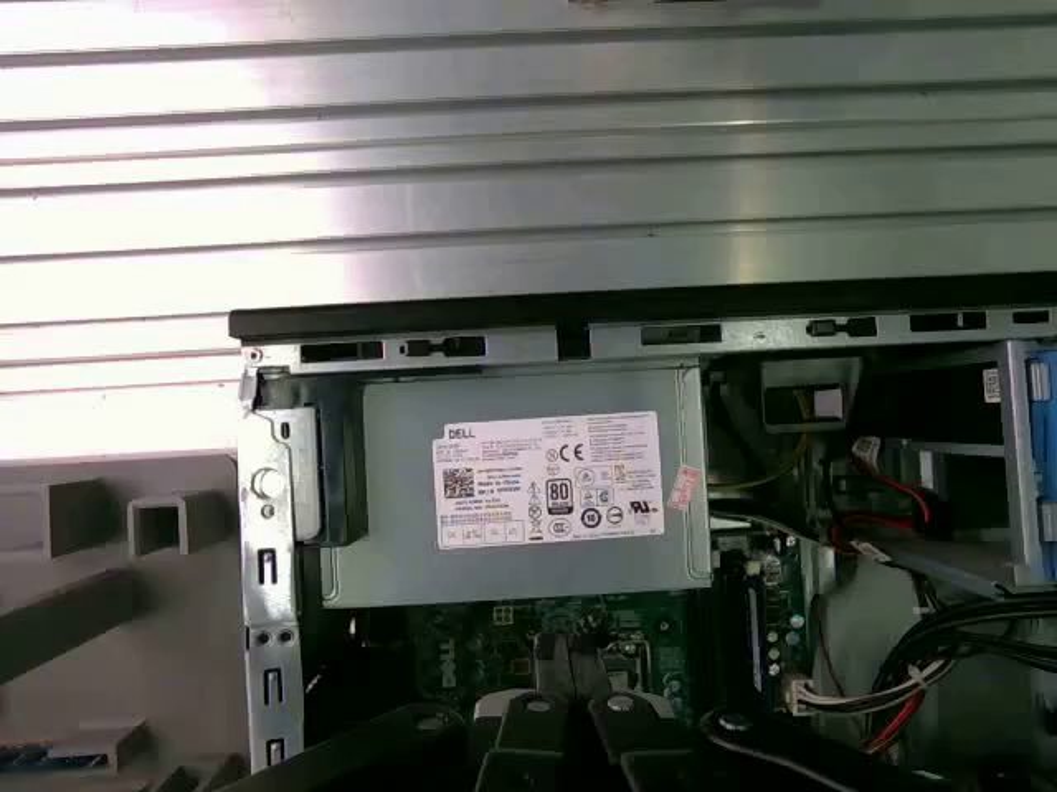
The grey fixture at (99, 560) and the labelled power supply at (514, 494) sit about 285 mm from each other.
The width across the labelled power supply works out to 75 mm.
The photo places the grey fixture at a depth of 367 mm.
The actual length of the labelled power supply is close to 106 mm.
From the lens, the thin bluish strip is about 348 mm away.
